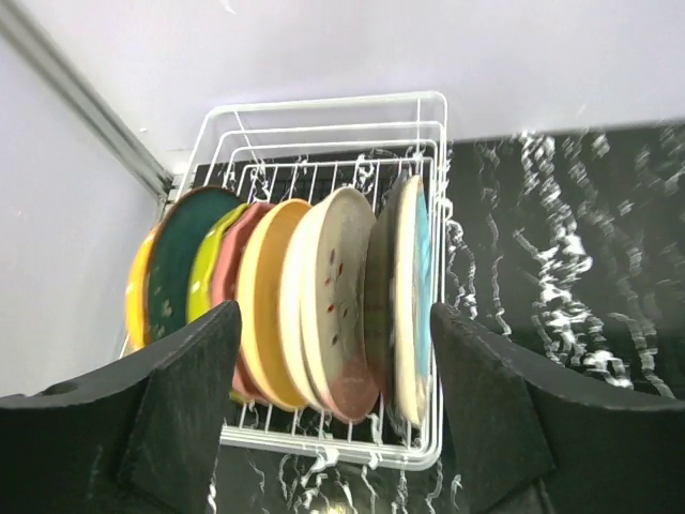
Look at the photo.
Can you confirm the dark green plate at pixel column 191, row 218 lies to the right of the end effector?
A) Yes
B) No
B

How far ahead of the fingertips, along the gripper's axis, is the dark green plate at pixel column 191, row 218?
A) 13 in
B) 4 in
C) 24 in
D) 7 in
D

